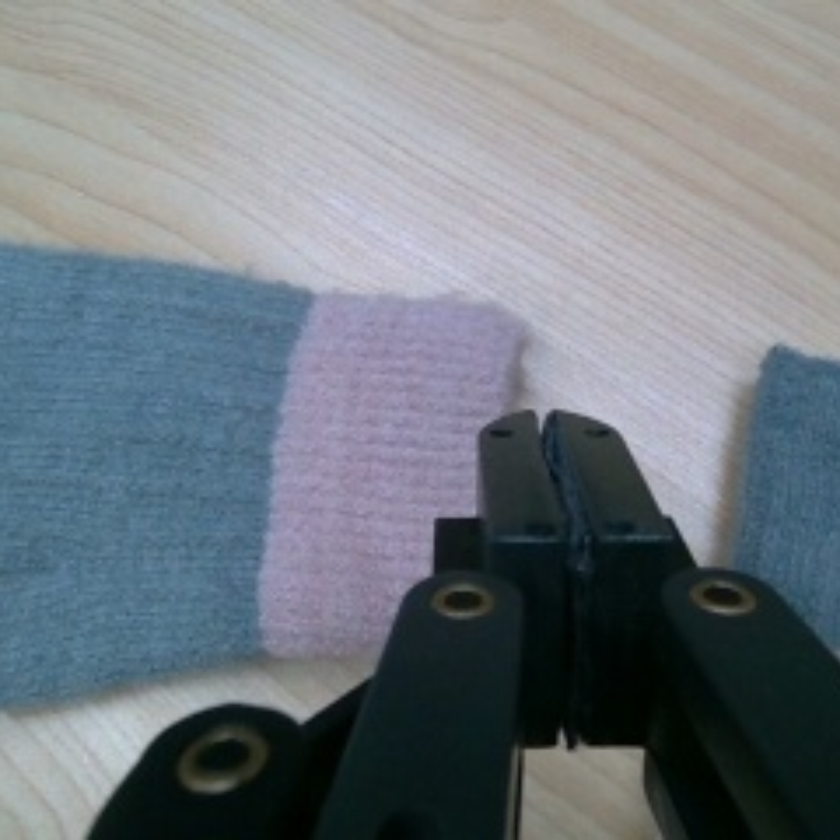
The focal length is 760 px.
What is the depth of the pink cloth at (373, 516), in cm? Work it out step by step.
Real span ≈ 8.1 cm
Opposite edges: (347, 651), (417, 301)
Apparent span = sqrt((417 - 347)^2 + (651 - 301)^2) = 357 px
Distance = focal length * real span / apparent span = 760 * 8.1 / 357 = 17.2 cm
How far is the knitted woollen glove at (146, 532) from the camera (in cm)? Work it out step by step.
Real span ≈ 9.6 cm
Opposite edges: (127, 681), (182, 268)
Apparent span = sqrt((182 - 127)^2 + (681 - 268)^2) = 417 px
Distance = focal length * real span / apparent span = 760 * 9.6 / 417 = 17.5 cm
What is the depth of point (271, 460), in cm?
16.8
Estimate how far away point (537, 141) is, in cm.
21.3
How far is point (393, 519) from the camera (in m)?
0.162
